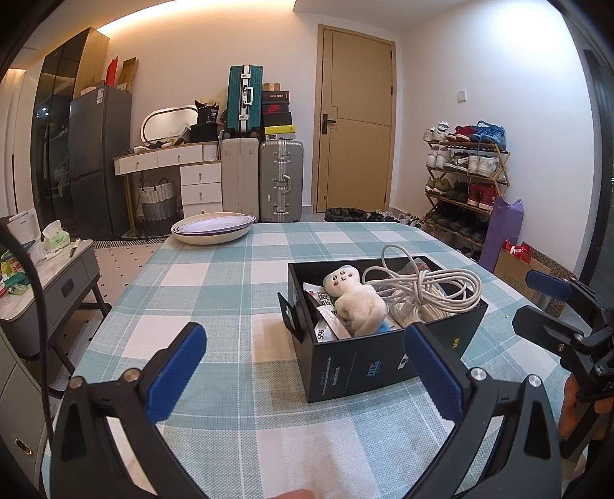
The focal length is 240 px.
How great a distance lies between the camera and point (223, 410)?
153 millimetres

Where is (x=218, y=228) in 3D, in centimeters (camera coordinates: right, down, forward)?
(-21.0, -6.5, 54.0)

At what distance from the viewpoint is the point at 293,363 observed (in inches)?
8.26

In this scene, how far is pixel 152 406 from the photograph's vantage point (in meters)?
0.052

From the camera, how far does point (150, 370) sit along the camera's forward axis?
0.063 m

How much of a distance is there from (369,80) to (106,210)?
289.6cm

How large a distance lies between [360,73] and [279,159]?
56.98 inches

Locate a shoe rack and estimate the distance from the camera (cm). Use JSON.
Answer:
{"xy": [464, 180], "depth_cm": 137.6}

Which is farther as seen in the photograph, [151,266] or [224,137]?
[224,137]

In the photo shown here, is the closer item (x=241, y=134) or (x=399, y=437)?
(x=399, y=437)

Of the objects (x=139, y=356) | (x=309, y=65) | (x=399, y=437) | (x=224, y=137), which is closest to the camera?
(x=399, y=437)

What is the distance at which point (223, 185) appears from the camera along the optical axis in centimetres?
173.1

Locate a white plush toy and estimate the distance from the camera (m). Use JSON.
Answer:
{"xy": [355, 299], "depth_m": 0.186}

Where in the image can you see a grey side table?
[50,284]

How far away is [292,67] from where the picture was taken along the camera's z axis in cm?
176.9

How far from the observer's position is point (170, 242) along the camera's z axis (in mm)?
474

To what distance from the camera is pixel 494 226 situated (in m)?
1.043

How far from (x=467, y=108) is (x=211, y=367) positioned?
2.147 meters

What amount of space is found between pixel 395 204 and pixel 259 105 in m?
1.795

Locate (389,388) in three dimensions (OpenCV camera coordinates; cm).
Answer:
(7.7, 12.1, 18.1)

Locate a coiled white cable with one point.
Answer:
[426, 286]

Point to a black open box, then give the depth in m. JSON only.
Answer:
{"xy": [357, 365], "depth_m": 0.156}

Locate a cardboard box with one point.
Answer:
(526, 269)
